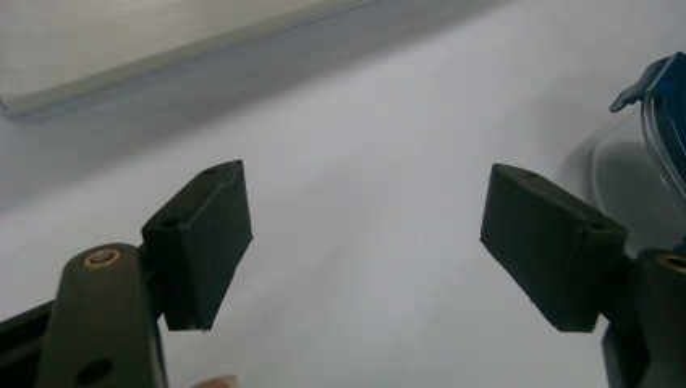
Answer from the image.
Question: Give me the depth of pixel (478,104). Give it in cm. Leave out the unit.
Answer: 25

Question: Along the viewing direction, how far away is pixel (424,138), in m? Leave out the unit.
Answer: 0.22

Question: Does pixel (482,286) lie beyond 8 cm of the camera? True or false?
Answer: true

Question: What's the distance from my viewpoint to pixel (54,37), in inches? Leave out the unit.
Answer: 7

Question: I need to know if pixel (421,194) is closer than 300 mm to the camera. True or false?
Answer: true

